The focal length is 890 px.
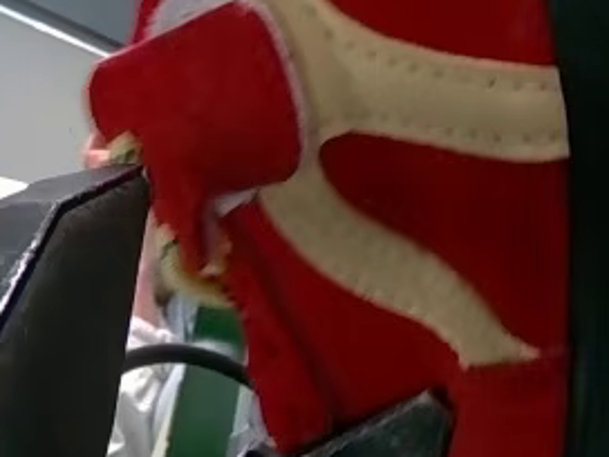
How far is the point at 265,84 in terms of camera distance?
99mm

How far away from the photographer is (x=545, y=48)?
0.297 feet

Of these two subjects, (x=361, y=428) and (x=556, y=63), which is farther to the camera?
(x=361, y=428)

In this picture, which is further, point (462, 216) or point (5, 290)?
point (462, 216)

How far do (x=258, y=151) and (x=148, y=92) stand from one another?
15 mm

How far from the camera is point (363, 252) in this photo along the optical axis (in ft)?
0.351

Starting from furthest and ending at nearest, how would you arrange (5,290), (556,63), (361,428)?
(361,428) > (556,63) > (5,290)

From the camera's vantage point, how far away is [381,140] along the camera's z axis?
10.0 centimetres

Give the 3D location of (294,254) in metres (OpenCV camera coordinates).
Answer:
(-0.001, 0.003, 0.110)

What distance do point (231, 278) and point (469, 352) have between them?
0.103 ft

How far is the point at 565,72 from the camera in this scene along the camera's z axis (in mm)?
91

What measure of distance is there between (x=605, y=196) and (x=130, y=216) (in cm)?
5.3

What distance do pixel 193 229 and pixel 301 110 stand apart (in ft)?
0.075

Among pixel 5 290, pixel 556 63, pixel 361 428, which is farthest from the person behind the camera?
pixel 361 428

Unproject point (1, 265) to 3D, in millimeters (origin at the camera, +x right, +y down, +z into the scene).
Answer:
(-24, 3, 72)

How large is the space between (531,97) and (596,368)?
34 mm

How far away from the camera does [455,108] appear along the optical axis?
0.095 m

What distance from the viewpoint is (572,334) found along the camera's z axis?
0.102 meters

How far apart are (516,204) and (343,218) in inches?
0.82

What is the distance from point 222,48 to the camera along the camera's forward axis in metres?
0.100

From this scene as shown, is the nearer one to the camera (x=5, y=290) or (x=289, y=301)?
(x=5, y=290)

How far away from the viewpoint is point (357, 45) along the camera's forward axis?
3.79 inches

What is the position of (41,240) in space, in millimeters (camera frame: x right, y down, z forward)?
(-22, 1, 75)
